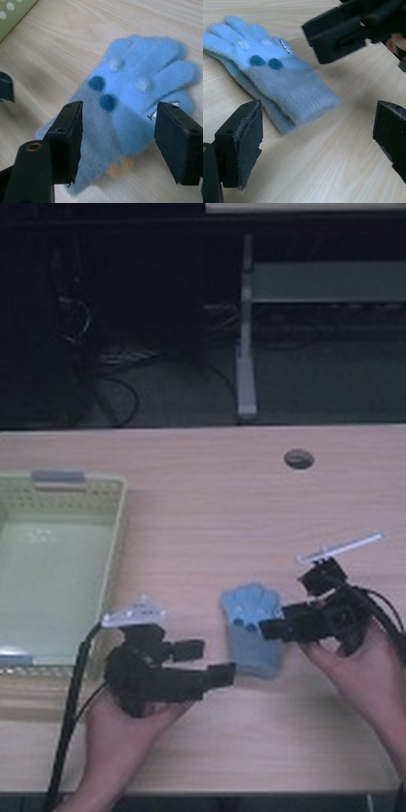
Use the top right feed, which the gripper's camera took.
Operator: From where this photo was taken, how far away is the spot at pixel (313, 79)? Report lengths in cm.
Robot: Approximately 17.5 centimeters.
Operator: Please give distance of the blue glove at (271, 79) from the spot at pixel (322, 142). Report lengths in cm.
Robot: Approximately 7.5 centimeters.
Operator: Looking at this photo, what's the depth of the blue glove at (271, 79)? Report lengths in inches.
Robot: Approximately 6.0 inches.
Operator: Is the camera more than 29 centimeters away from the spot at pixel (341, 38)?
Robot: No.
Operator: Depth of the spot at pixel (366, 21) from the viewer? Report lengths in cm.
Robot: Approximately 12.7 centimeters.
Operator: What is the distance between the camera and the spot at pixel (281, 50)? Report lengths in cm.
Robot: Approximately 18.7 centimeters.
